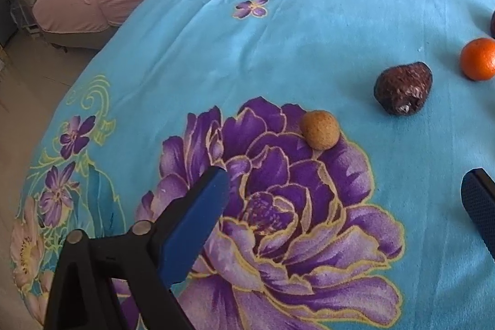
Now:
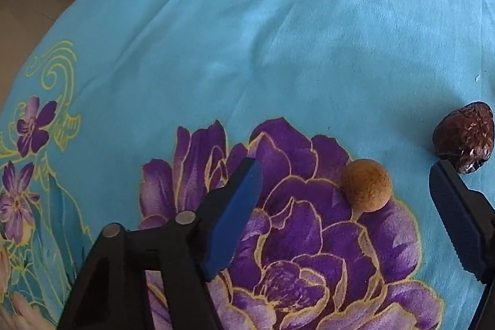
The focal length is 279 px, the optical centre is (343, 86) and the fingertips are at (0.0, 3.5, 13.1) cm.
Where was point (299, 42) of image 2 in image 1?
[272, 48]
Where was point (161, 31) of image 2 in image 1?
[173, 56]
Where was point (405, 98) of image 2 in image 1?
[355, 72]
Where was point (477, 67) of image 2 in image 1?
[419, 40]
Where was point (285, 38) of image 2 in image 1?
[262, 47]
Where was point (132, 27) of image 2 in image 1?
[152, 57]
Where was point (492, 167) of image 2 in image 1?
[437, 111]
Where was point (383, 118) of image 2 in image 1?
[336, 87]
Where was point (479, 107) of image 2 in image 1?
[413, 65]
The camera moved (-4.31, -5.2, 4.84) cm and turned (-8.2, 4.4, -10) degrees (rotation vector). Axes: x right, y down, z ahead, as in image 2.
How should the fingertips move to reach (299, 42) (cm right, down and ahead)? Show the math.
In image 1: (272, 48)
Lens distortion: small
Without the rotation = (272, 48) rotated by (8.2, -4.4, 10) degrees = (258, -9)
Disparity in y = -9 - 42 = -51 px
Pixels from centre = -9 - 86 = -95 px
Depth = (focal length · move down - pixels from centre · move ahead) / disparity = (279 · (-5.2) - (-95) · 4.84) / (-51) = (-1450.8 - (-459.8)) / (-51) = -991 / (-51) = 19.4 cm
Right of the camera = (x - centre x) · depth / focal length = (299 - 343) · 19.4 / 279 = -3.1 cm
Down from the camera = (y - centre y) · depth / focal length = (42 - 86) · 19.4 / 279 = -3.1 cm
From the fingertips = (right, down, depth) - fingertips = (-3.1, -3.1, 19.4) - (0.0, 3.5, 13.1) = (-3.1, -6.6, 6.3) cm
Would the fingertips close on that exact spot? no
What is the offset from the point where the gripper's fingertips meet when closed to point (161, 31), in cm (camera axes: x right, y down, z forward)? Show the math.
In image 1: (173, 56)
Lens distortion: significant, but it mostly cancels in the depth
Without the rotation = (173, 56) rotated by (8.2, -4.4, 10) degrees = (148, -22)
Disparity in y = -22 - 31 = -53 px
Pixels from centre = -22 - 86 = -108 px
Depth = (focal length · move down - pixels from centre · move ahead) / disparity = (279 · (-5.2) - (-108) · 4.84) / (-53) = (-1450.8 - (-522.72)) / (-53) = -928.08 / (-53) = 17.5 cm
Right of the camera ≈ -13.7 cm
Down from the camera ≈ -4.2 cm
From the fingertips = (right, down, depth) - fingertips = (-13.7, -4.2, 17.5) - (0.0, 3.5, 13.1) = (-13.7, -7.7, 4.4) cm
Would the fingertips close on that exact spot? no
